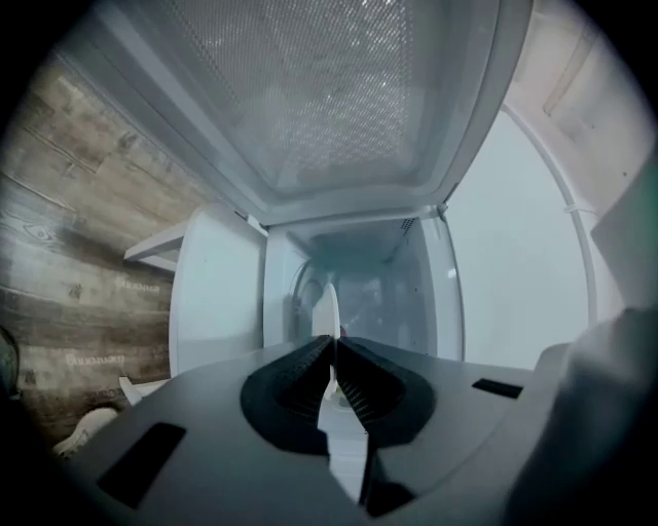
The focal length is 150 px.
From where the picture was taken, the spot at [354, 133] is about 8.9 centimeters away.
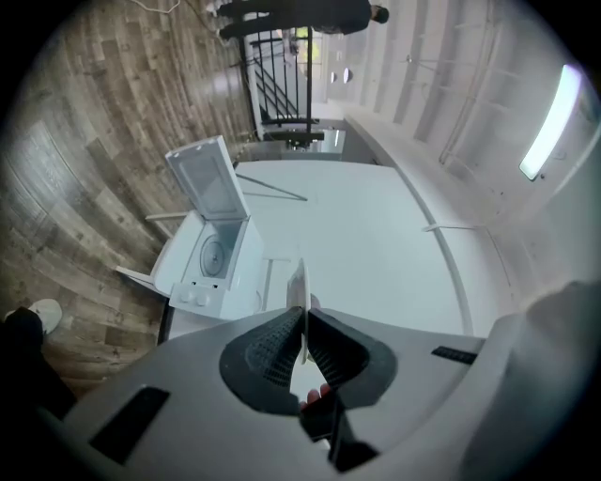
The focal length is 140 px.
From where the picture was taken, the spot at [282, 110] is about 201.2 centimeters away.
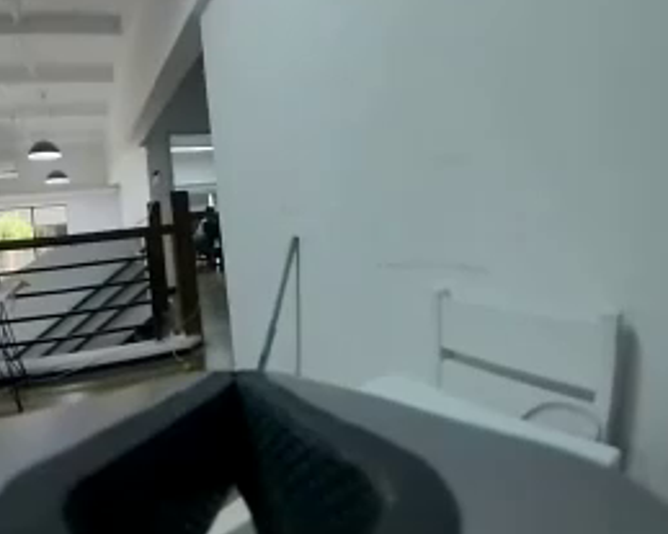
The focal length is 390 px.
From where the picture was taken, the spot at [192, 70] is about 251.7 centimeters away.
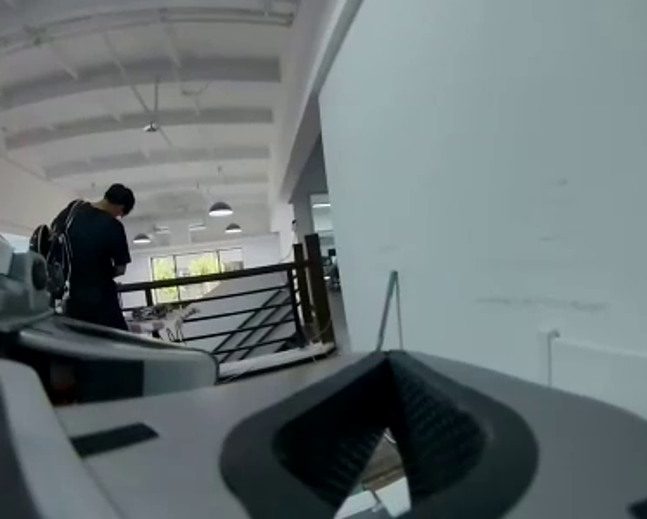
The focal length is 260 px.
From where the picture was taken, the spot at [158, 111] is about 342.6 centimeters away.
